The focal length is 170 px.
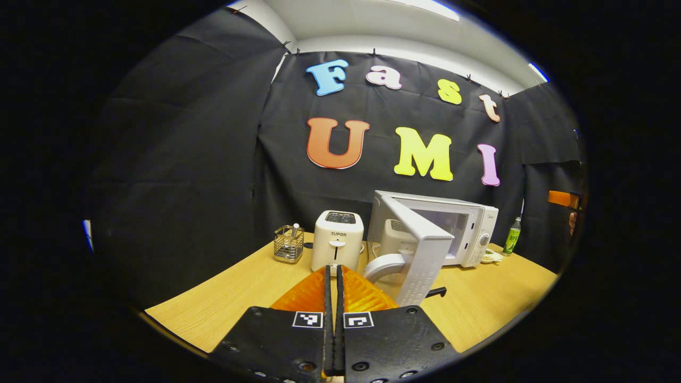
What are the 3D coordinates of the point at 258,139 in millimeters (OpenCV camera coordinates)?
(-453, -349, 832)

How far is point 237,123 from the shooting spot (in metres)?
0.672

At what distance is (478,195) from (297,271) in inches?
40.33

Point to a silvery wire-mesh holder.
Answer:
(289, 244)

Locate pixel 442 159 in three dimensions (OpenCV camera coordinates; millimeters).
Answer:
(571, -214, 798)

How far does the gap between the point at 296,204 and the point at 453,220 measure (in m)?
0.705

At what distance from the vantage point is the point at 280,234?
44.8 centimetres

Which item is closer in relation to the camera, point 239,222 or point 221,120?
point 221,120

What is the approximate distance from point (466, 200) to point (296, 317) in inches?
40.28

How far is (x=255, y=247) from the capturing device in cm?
87.1

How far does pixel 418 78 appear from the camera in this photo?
78.5cm

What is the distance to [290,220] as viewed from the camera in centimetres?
85.6

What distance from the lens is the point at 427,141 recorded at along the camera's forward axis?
0.810 metres

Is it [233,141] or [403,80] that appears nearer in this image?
[233,141]

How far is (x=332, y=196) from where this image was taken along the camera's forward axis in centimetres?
83.2

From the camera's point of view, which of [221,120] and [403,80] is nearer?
[221,120]

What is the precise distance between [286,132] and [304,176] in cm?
29.8

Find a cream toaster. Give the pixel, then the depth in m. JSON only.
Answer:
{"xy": [337, 239], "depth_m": 0.379}

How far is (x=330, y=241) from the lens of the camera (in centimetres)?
37.7
